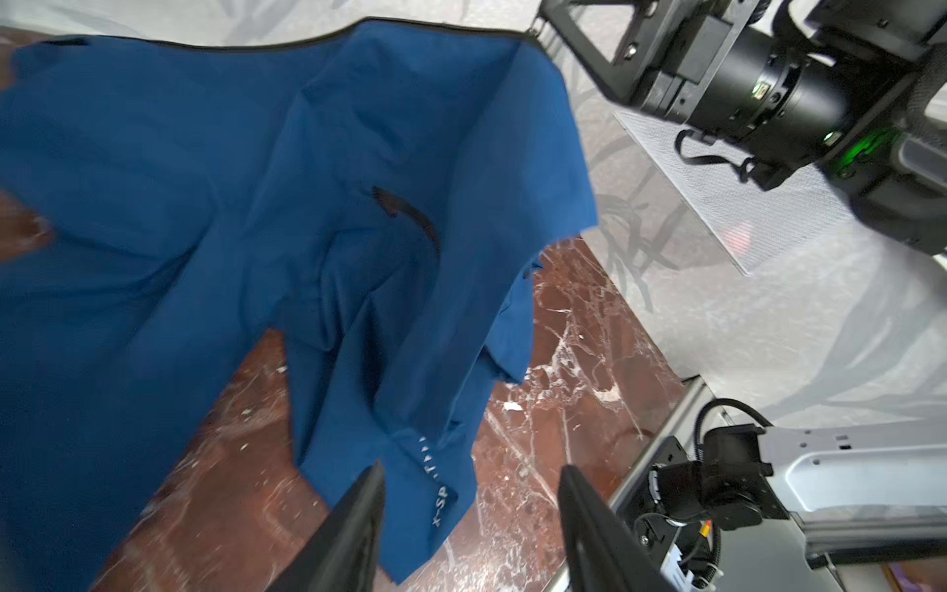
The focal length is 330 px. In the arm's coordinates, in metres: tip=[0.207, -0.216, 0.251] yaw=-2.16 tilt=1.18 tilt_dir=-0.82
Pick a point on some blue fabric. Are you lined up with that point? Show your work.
Blue fabric: pixel (199, 167)
Going straight down, the gripper lands at: (317, 542)
Error right in the picture ≈ -0.177 m
Error up in the picture ≈ 0.249 m
Picture right, in the arm's axes = (cos(yaw), sin(yaw)) = (cos(-2.16), sin(-2.16)) = (-0.556, -0.831)
Picture up, in the arm's axes = (-sin(yaw), cos(yaw)) = (0.831, -0.556)
Move = error right * picture right + error up * picture up = -0.177 * (-0.556, -0.831) + 0.249 * (0.831, -0.556) = (0.305, 0.009) m
Goal = tip + move = (0.207, -0.216) + (0.305, 0.009) = (0.512, -0.207) m
Length of the move = sqrt(0.305^2 + 0.009^2) = 0.305 m
Lined up (within 0.02 m)? 0.305 >= 0.02, so no
